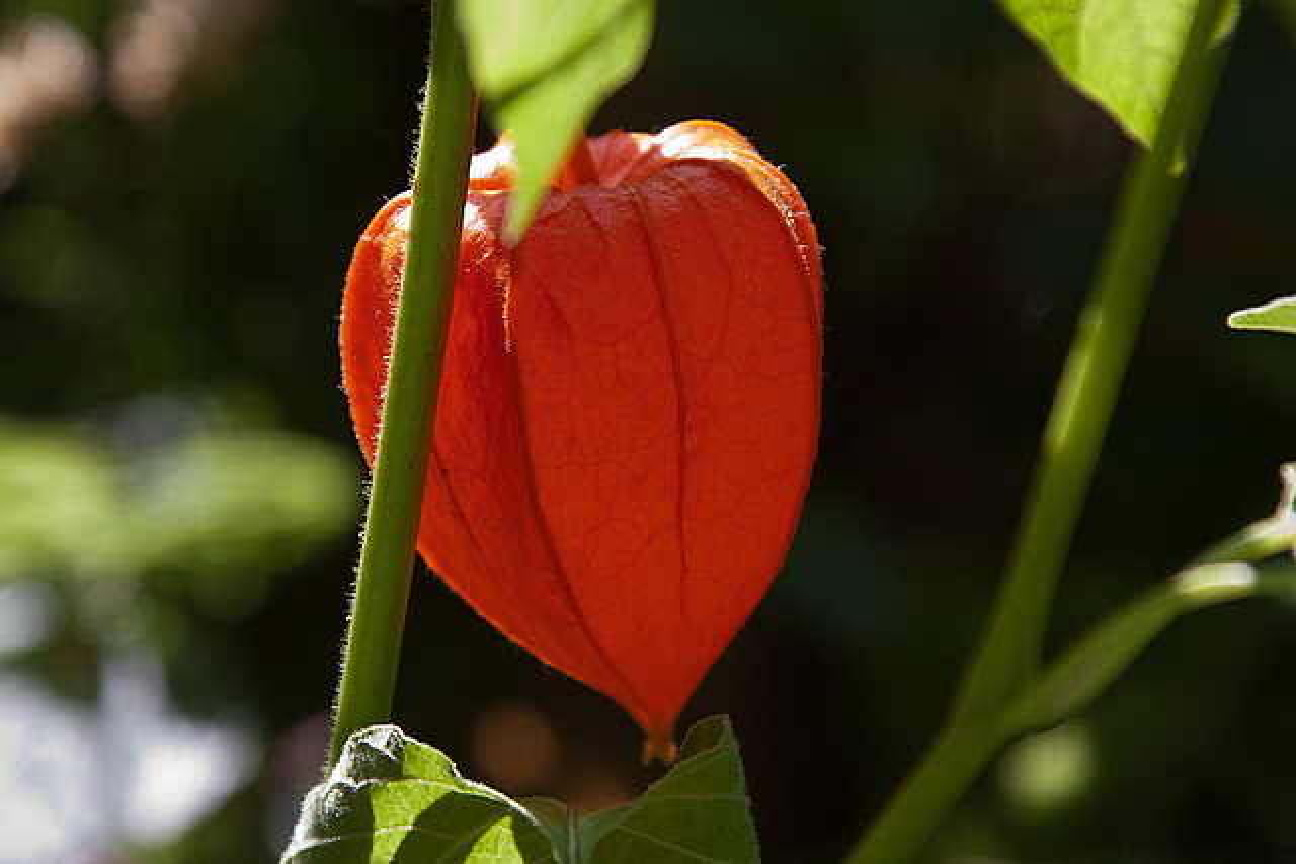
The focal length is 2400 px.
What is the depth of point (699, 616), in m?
0.217
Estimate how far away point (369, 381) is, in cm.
21.3
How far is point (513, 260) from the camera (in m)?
0.202
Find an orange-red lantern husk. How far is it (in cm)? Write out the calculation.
Location: (616, 401)
Endpoints: (622, 134), (653, 753)
Size in pixels = √((653 − 622)² + (753 − 134)²) = 620 px
True size ≈ 5.4 cm
Depth = focal length × true size / size in pixels = 2400 × 5.4 / 620 = 20.9 cm
